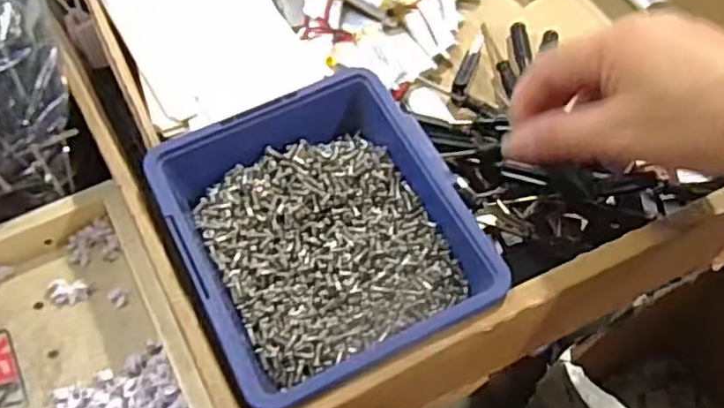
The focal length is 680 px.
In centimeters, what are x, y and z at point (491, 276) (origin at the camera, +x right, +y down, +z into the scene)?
(5.6, 3.2, 29.4)

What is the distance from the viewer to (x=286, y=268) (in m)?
0.323

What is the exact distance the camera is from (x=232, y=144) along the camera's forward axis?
337mm

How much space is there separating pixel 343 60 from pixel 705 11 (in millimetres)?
226

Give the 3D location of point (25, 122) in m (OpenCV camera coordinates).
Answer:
(-0.166, -0.040, 0.341)

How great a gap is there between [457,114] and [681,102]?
162 mm

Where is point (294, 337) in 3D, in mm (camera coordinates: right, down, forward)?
(-29, 58, 295)

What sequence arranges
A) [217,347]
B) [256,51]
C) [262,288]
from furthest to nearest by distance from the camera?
1. [256,51]
2. [262,288]
3. [217,347]

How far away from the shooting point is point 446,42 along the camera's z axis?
1.397 feet

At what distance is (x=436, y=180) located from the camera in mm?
315

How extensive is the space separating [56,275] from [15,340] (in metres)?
0.038

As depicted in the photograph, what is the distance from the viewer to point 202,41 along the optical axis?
1.393ft

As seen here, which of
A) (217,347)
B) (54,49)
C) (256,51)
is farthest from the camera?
(256,51)

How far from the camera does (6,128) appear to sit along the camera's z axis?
33.4 cm

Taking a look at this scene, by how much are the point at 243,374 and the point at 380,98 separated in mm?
145

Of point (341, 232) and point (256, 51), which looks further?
point (256, 51)

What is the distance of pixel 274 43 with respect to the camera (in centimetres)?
41.8

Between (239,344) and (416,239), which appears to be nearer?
(239,344)

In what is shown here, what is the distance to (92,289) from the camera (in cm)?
34.8

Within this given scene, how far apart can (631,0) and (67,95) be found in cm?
35.3

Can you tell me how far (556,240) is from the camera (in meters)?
0.357

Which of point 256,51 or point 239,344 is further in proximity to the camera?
point 256,51

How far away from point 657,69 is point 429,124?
0.140m
